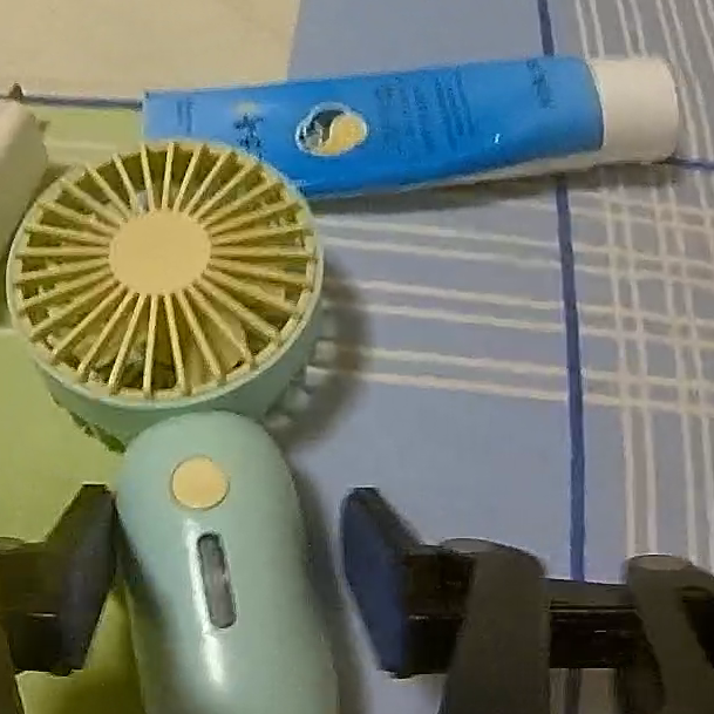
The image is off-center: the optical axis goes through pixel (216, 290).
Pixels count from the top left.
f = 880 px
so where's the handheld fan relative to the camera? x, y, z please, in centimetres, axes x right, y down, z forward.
(-0.6, 0.9, 14.5)
